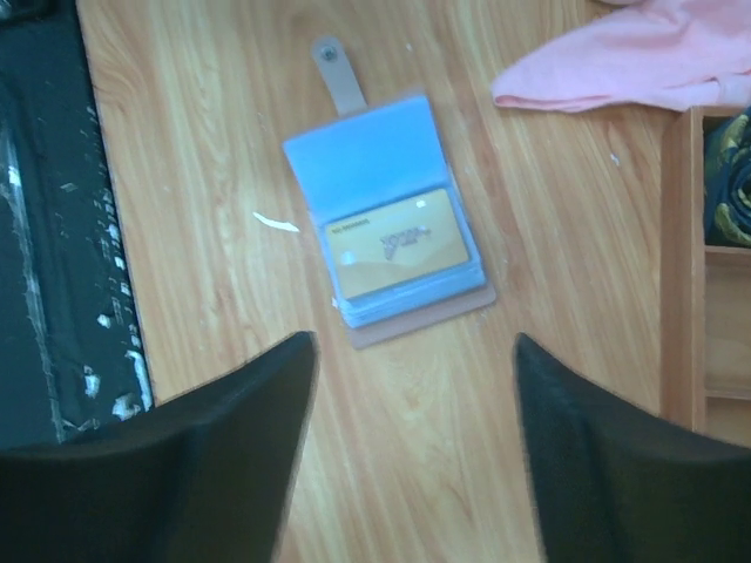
Q: What gripper opening do I need for the gold card, in cm? No need to be exact.
A: 5
Q: I need the length of the gold card. Answer in cm. No need to be exact.
A: 9
Q: Could you estimate how far the card holder is from the camera, in cm? No need to be exact.
A: 33
Q: Give the depth of the gold card relative to the camera. Answer in cm. No need to be exact.
A: 33
